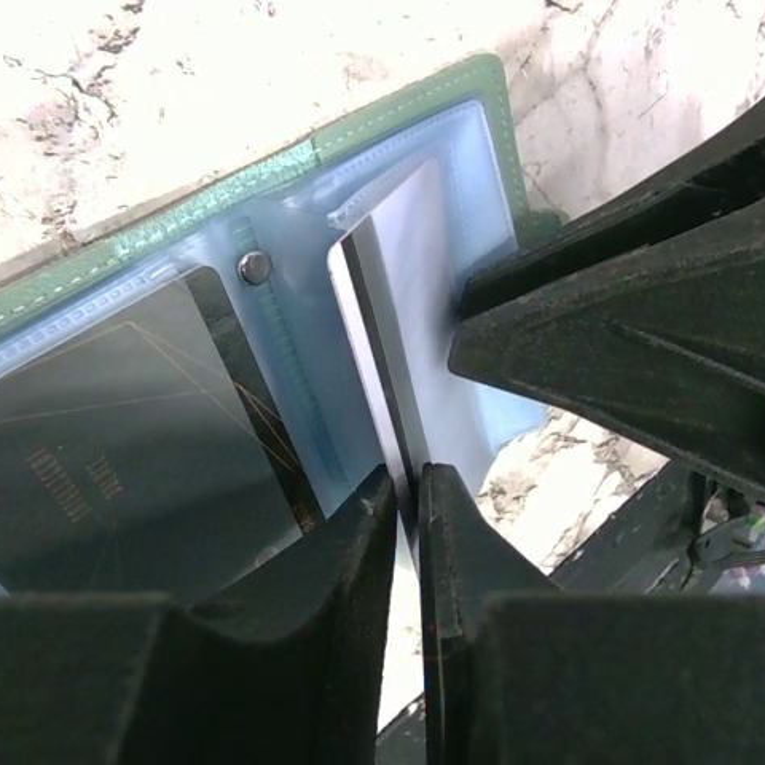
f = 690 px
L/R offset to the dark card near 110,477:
Left: 5 centimetres.
